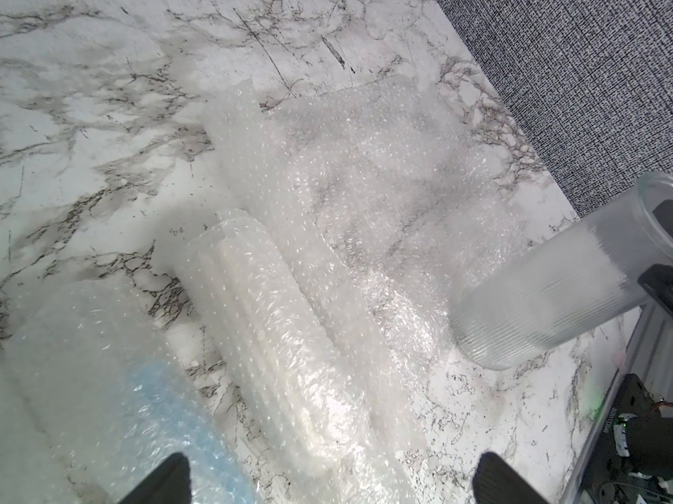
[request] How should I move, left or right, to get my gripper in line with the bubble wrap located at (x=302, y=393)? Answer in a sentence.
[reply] Aligning the TCP with the bubble wrap located at (x=302, y=393) requires a shift to the left.
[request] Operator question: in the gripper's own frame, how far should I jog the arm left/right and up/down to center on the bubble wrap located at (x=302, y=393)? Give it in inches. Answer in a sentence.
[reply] It's 0.6 inches to the left and 2.4 inches down in the gripper's frame.
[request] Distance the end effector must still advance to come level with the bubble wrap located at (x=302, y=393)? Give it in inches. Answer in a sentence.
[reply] Only counting the approach direction, the bubble wrap located at (x=302, y=393) is forward of the fingertip plane by 3.6 inches.
